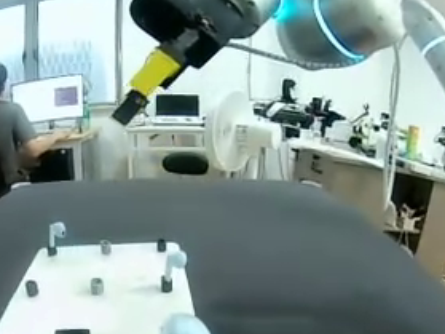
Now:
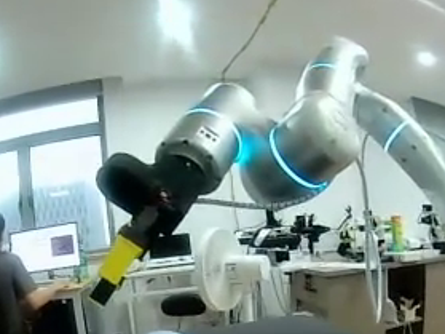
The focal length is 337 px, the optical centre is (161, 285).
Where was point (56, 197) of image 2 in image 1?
[60, 53]
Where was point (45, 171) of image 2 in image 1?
[52, 28]
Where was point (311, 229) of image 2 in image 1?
[326, 114]
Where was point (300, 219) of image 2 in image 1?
[316, 102]
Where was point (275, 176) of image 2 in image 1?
[314, 37]
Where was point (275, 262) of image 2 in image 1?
[284, 137]
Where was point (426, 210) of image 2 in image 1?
out of view
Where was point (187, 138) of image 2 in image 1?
out of view
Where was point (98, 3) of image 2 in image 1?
out of view
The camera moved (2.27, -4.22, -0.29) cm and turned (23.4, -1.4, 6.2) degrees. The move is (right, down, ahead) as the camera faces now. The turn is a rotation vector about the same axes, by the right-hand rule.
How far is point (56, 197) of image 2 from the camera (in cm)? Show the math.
In image 1: (60, 53)
Lens distortion: too large to triangulate
Estimated depth ≈ 284.3 cm
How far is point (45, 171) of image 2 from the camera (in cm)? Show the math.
In image 1: (52, 28)
Lens distortion: too large to triangulate
Estimated depth ≈ 281.3 cm
